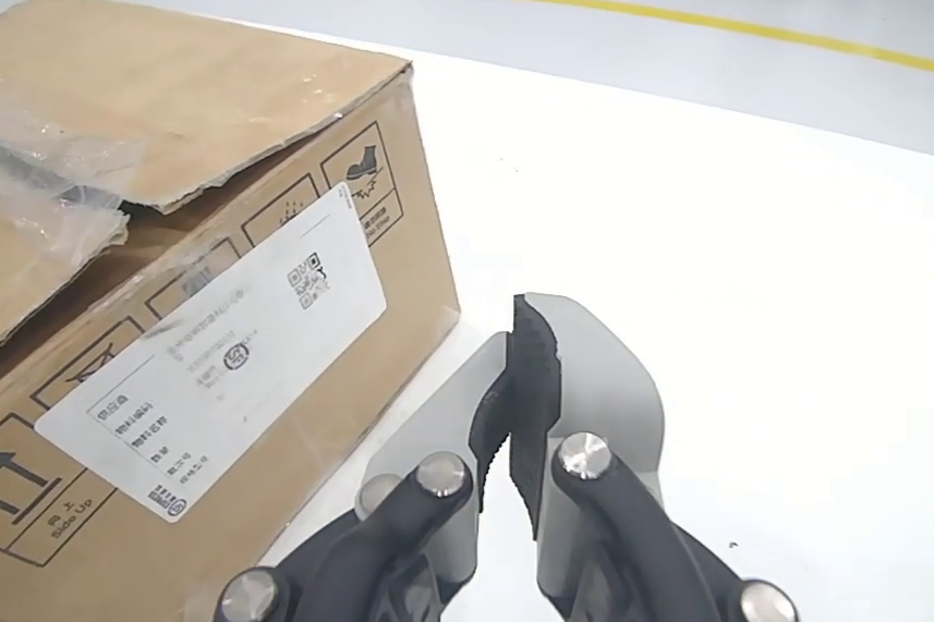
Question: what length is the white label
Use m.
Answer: It measures roughly 0.127 m.

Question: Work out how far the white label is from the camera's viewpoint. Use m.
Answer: About 0.185 m from the camera.

